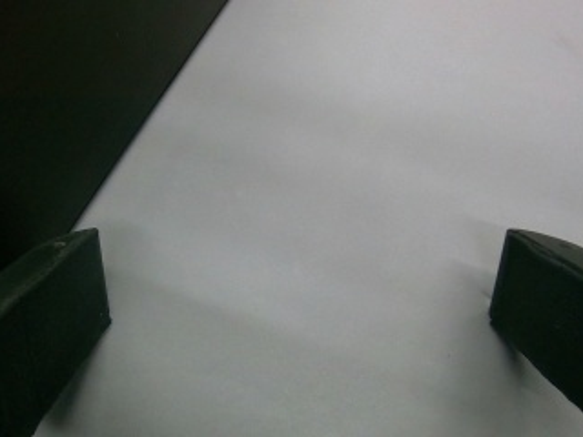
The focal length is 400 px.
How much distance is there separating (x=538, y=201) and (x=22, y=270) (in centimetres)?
13.6

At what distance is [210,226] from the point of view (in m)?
0.115

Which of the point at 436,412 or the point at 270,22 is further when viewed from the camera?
the point at 270,22

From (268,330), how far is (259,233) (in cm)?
2.8

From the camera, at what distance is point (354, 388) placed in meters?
0.098

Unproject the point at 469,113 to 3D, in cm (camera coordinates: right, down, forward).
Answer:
(6.0, -3.6, 13.9)

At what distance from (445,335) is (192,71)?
0.391ft

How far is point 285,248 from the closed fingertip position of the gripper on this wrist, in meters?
0.004

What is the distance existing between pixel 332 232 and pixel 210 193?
0.127 feet

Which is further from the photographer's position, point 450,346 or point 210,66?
point 210,66

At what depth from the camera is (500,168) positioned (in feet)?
0.425

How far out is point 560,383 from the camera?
0.247 feet

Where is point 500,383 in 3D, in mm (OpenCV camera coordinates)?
(51, 41, 101)

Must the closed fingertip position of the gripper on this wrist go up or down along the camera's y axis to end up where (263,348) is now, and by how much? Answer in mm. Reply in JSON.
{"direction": "down", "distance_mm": 27}

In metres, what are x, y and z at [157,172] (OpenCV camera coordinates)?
(-0.042, -0.015, 0.123)

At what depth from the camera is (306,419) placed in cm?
9.5

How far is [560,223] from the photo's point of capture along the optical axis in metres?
0.121

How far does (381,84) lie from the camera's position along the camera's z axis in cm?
14.3

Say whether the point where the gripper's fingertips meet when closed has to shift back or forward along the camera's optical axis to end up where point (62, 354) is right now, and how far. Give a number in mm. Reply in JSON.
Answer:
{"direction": "back", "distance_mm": 43}

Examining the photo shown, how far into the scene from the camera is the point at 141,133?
12.8cm

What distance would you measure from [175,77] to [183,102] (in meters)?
0.013

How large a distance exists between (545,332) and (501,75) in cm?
10.4

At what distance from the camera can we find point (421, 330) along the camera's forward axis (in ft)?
0.346

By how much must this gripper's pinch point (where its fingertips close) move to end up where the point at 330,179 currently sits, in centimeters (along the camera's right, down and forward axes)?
(1.1, -1.9, 1.2)
